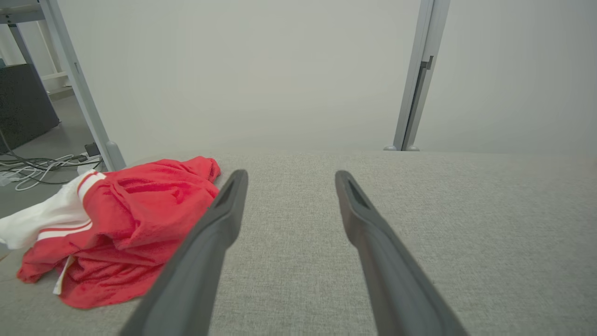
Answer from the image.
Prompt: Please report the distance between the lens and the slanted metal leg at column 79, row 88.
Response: 70.6 cm

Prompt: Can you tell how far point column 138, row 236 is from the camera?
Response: 16.6 cm

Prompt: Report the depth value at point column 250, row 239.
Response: 23.7 cm

